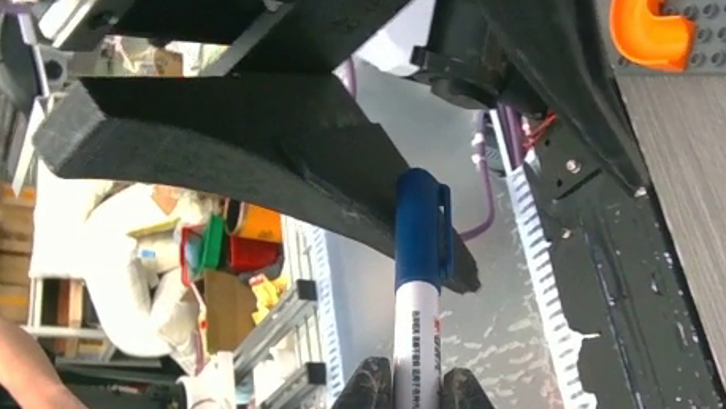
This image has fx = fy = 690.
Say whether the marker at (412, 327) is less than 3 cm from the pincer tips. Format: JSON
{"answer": true}
